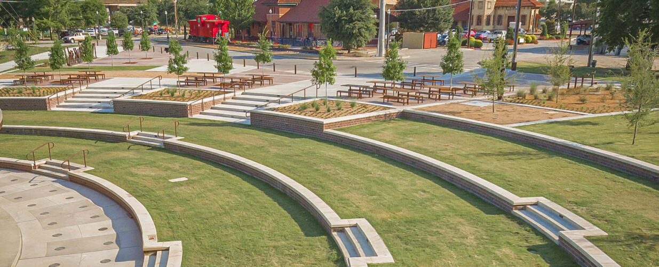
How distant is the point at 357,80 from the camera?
32.4m

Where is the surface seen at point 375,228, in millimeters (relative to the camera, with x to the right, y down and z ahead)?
(980, 2000, 10695)

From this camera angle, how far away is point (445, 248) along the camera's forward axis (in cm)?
968

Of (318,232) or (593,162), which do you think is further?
(593,162)

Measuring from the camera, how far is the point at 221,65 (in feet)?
94.7

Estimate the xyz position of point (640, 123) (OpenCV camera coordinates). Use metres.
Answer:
(9.49, -0.30, 15.48)

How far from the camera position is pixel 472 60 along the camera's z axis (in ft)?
149

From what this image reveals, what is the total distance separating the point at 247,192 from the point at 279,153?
3.21 meters

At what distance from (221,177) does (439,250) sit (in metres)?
7.68

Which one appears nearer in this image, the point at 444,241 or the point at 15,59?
the point at 444,241

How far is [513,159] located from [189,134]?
1197 centimetres

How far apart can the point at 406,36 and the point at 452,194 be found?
168ft

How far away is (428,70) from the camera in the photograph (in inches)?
1521

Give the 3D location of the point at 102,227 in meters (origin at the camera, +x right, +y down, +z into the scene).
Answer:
(-5.58, 2.32, 12.46)

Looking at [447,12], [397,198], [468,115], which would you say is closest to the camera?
[397,198]

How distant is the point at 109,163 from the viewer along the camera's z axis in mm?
16969

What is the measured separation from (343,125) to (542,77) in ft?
65.3

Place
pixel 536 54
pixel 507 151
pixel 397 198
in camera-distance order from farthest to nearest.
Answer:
pixel 536 54, pixel 507 151, pixel 397 198

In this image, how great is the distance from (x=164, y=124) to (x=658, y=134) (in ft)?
61.5

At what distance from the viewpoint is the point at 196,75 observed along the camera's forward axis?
34469mm

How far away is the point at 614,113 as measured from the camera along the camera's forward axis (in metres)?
20.0

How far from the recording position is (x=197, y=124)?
2211cm
